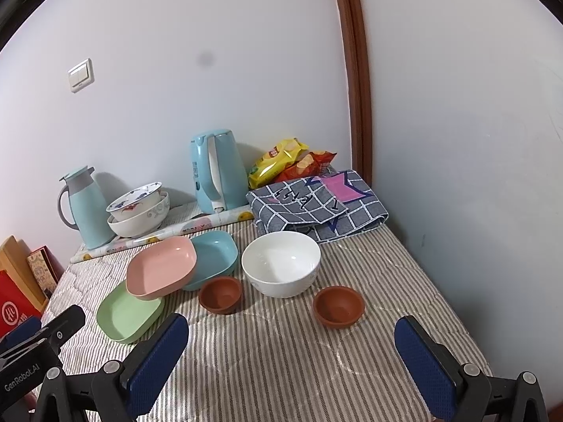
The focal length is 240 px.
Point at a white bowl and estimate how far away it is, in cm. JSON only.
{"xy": [281, 263], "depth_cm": 41.0}
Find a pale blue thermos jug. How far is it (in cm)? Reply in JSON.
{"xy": [86, 201], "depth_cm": 49.3}
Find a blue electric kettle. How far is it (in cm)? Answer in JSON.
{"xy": [220, 176], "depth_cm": 54.0}
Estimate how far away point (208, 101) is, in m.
0.56
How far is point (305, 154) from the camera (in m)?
0.60
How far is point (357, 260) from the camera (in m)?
0.43
